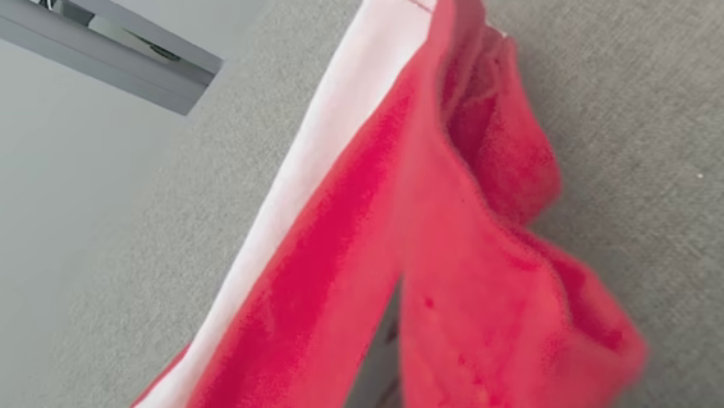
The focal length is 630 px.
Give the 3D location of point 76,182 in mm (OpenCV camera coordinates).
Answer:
(-276, -23, 659)

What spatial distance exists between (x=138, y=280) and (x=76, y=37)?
1.065 ft

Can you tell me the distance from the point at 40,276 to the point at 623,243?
2.377ft

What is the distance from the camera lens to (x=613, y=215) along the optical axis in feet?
0.43

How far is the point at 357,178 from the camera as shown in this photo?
0.502 feet

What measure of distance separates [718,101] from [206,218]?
0.698ft

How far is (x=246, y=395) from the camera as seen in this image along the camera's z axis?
6.56 inches

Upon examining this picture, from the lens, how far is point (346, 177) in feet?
0.51

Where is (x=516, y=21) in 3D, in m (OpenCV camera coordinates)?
(0.042, -0.051, 0.168)

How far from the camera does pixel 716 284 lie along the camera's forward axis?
0.11 m

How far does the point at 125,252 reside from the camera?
0.34m

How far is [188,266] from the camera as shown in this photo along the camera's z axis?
27.6 cm

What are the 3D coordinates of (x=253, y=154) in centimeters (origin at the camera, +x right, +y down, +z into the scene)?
(-4.3, -2.1, 26.5)

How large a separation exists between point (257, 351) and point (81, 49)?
1.570 ft

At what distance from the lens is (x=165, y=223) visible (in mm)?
311

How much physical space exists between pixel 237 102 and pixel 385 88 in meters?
0.15

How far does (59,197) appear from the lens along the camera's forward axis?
666mm
